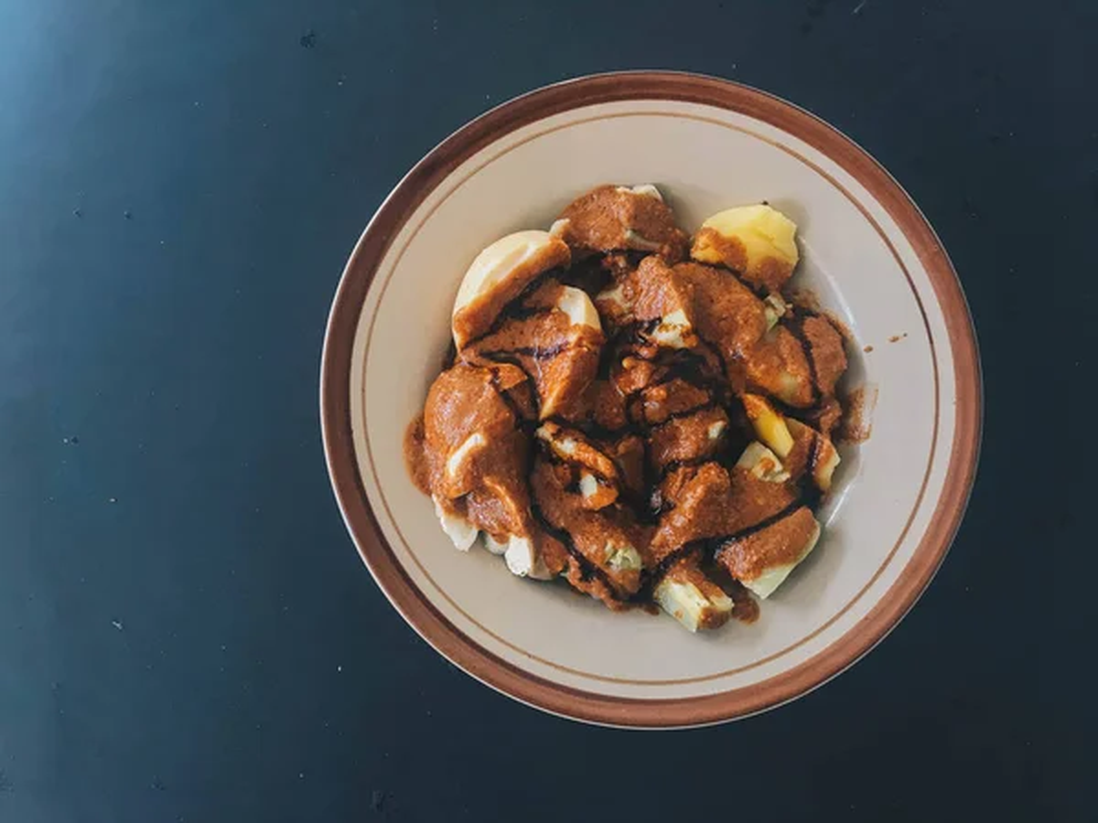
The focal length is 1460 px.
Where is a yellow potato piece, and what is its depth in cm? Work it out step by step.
Pixel: (749, 244)
Edges: (698, 233), (798, 256)
Size in pixels = √((798 − 698)² + (256 − 233)²) = 103 px
Physical size ≈ 3.6 cm
Distance = focal length × physical size / size in pixels = 1460 × 3.6 / 103 = 51.0 cm
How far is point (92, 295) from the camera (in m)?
0.594
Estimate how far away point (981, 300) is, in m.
0.559
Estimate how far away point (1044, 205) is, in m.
0.560
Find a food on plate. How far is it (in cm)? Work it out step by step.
Pixel: (637, 408)
Edges: (480, 255), (798, 562)
Size in pixels = √((798 − 480)² + (562 − 255)²) = 442 px
Physical size ≈ 15.5 cm
Distance = focal length × physical size / size in pixels = 1460 × 15.5 / 442 = 51.2 cm
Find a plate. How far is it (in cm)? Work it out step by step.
Pixel: (699, 181)
Edges: (414, 171), (903, 615)
Size in pixels = √((903 − 414)² + (615 − 171)²) = 660 px
Physical size ≈ 22.8 cm
Distance = focal length × physical size / size in pixels = 1460 × 22.8 / 660 = 50.4 cm
